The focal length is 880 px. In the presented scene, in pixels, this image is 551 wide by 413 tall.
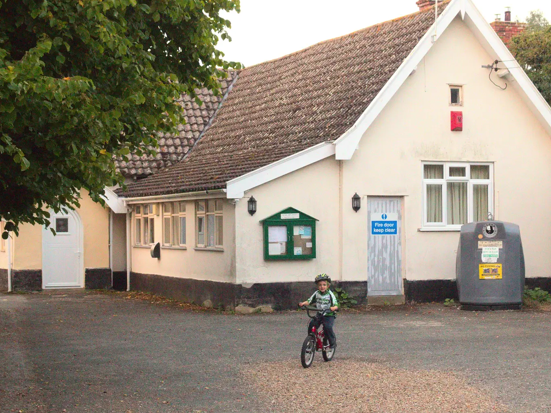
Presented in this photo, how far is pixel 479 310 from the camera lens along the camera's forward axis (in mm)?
19045

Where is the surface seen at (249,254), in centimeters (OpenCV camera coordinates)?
(-55, 102, 1893)

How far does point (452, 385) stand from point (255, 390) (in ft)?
7.60

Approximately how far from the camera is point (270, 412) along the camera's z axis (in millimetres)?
8978

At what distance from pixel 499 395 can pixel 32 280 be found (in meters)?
18.1

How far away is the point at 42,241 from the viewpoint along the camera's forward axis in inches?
999

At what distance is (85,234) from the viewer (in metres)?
25.8

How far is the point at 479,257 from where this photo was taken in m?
18.8

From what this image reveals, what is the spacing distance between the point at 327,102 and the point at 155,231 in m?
6.05

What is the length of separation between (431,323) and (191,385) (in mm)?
7509

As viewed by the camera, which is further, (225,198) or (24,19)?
(225,198)

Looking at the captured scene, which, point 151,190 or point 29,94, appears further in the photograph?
point 151,190

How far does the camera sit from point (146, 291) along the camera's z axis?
2461 centimetres

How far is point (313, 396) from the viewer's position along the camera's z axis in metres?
9.79

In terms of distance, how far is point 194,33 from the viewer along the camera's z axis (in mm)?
11670

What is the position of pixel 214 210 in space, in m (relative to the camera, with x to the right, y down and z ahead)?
(-1.40, 0.09, 20.25)

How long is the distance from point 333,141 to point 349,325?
447 cm

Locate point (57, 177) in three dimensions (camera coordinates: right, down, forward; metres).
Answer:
(-2.35, -0.31, 9.58)

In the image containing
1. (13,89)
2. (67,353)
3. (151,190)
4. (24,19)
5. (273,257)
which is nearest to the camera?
(13,89)

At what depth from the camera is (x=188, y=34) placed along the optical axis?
11.8 metres

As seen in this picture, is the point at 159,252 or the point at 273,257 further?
the point at 159,252

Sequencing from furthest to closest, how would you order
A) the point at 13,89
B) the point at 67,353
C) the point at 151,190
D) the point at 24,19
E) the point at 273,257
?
the point at 151,190
the point at 273,257
the point at 67,353
the point at 24,19
the point at 13,89

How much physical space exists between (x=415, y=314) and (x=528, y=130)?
6071 mm
